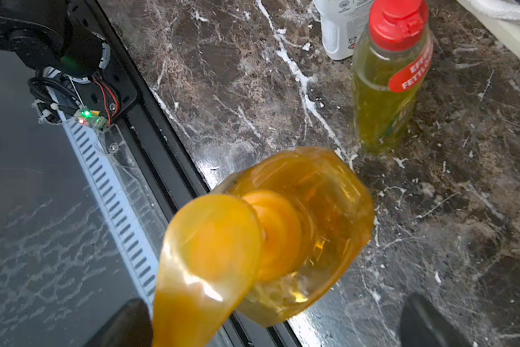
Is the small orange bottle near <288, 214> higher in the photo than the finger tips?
yep
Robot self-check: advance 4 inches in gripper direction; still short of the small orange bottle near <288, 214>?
nope
